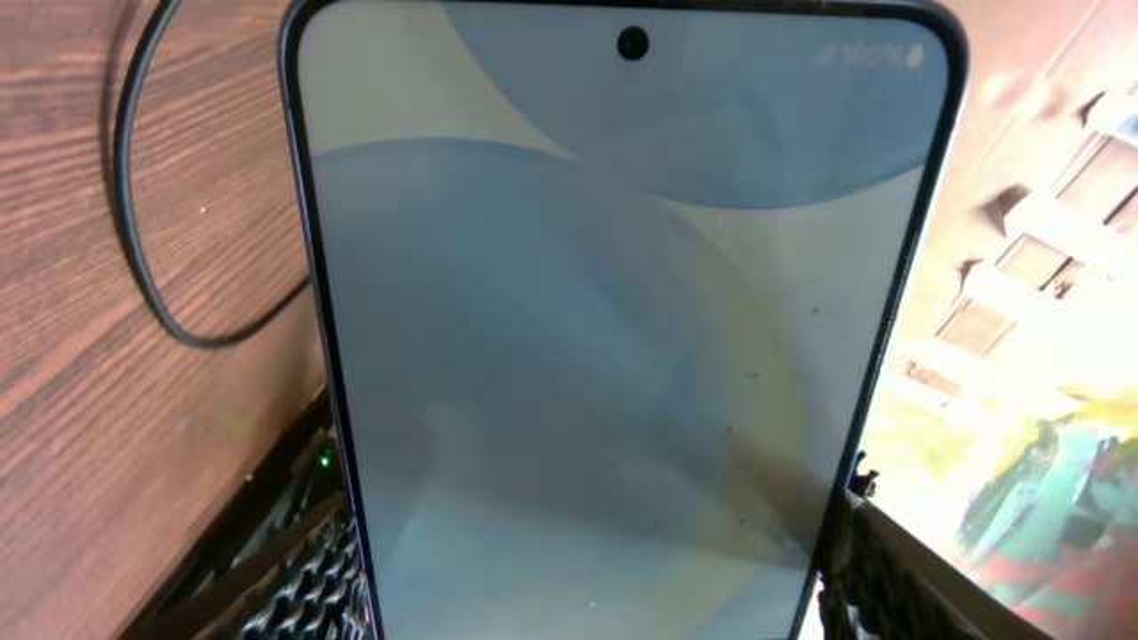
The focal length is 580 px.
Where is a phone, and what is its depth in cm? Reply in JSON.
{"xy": [617, 180], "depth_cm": 7.0}
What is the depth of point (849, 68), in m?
0.06
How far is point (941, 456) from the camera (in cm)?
104.9
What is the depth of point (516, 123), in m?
0.07
